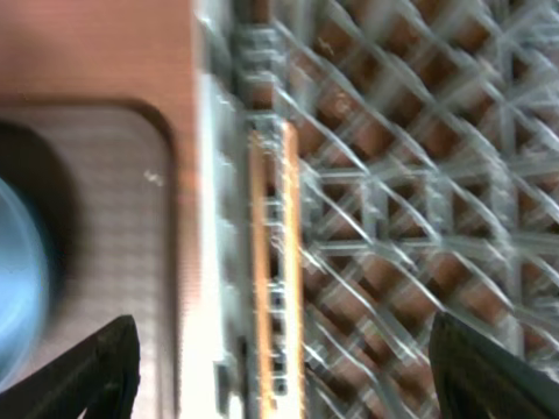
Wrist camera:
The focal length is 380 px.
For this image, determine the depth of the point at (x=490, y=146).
28.8 centimetres

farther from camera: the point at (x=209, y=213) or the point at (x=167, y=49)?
the point at (x=167, y=49)

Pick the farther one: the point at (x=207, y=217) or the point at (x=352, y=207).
the point at (x=352, y=207)

